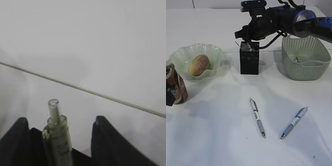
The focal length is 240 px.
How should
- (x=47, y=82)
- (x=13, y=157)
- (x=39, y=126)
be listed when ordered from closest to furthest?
(x=13, y=157) → (x=39, y=126) → (x=47, y=82)

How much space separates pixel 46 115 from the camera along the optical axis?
0.27m

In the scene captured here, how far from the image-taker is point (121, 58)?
31.7cm

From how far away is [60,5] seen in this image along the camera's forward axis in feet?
1.22

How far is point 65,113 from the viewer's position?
0.27 m

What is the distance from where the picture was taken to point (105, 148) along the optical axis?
94 millimetres

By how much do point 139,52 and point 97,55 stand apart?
0.06 m

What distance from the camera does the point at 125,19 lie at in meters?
0.36

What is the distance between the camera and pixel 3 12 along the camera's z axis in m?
0.36

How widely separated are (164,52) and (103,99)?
0.11 metres

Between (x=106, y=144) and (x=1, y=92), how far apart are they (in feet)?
0.73

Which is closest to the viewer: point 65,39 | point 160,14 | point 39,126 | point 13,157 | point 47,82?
point 13,157

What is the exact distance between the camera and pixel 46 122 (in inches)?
10.45

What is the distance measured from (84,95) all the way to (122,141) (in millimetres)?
192

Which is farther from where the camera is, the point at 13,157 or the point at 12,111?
the point at 12,111

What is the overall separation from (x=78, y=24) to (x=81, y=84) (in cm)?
10.5

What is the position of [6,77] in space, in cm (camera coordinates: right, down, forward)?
(-9.8, -0.7, 29.7)

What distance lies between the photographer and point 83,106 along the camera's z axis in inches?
10.93

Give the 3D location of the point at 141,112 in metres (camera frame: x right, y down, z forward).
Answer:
(0.065, 0.033, 0.276)

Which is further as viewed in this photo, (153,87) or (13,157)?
(153,87)

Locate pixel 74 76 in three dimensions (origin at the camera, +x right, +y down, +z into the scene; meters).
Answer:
(-0.011, -0.008, 0.301)

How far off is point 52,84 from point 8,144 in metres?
0.21

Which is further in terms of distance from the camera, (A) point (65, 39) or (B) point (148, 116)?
(A) point (65, 39)
